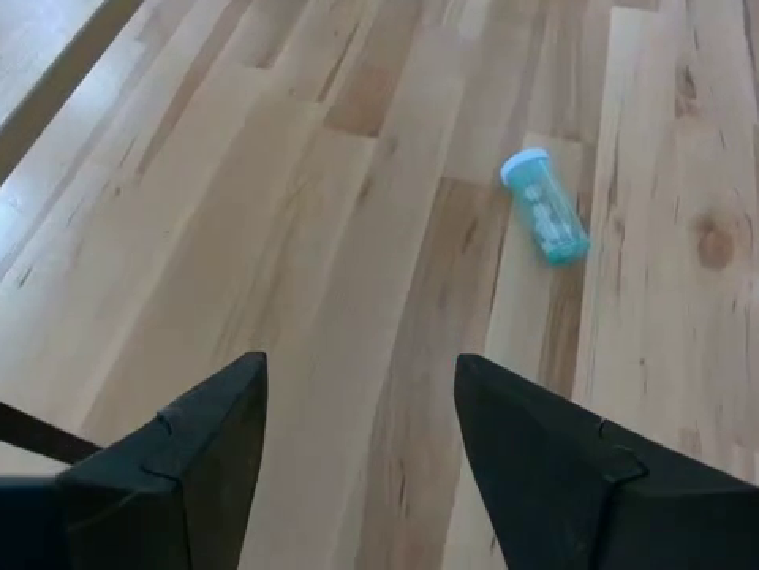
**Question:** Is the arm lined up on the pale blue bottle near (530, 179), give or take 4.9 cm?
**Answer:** no

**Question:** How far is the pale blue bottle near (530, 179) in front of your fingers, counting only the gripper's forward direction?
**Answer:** about 19.3 cm

